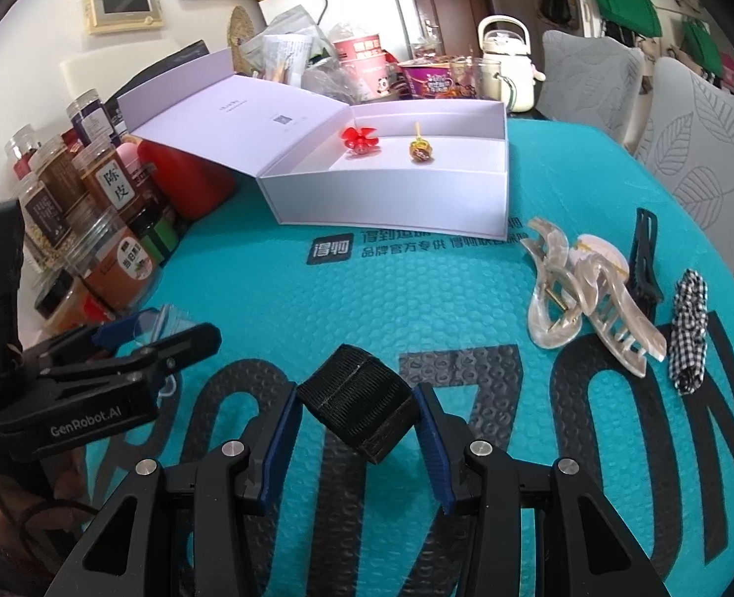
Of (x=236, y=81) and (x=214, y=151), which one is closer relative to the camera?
(x=214, y=151)

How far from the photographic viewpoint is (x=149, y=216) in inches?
12.08

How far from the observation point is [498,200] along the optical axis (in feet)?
0.647

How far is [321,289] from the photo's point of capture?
0.744 feet

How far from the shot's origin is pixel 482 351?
165 mm

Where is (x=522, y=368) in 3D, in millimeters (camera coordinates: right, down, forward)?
(87, 38, 151)

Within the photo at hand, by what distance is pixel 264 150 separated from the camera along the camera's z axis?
0.286 metres

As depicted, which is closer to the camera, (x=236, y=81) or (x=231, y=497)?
(x=231, y=497)

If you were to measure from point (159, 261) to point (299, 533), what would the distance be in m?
0.365

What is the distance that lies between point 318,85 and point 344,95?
0.046 m

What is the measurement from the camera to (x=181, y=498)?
0.057 metres

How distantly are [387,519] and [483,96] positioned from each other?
52.7 cm

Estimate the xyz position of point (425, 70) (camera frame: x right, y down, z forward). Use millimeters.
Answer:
(104, -394, 412)

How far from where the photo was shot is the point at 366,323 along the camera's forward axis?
19.6 cm

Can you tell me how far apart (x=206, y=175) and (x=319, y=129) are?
0.170 metres

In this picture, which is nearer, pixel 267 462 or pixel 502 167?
pixel 267 462

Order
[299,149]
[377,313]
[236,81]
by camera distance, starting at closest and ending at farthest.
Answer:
1. [377,313]
2. [299,149]
3. [236,81]

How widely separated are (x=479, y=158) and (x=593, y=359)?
0.261 metres

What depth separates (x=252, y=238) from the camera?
0.991 feet

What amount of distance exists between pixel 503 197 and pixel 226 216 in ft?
1.074

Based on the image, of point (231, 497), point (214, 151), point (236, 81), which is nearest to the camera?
point (231, 497)

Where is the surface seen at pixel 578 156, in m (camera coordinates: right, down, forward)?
(0.265, -0.180, 0.283)

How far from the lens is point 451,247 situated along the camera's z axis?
0.747 ft
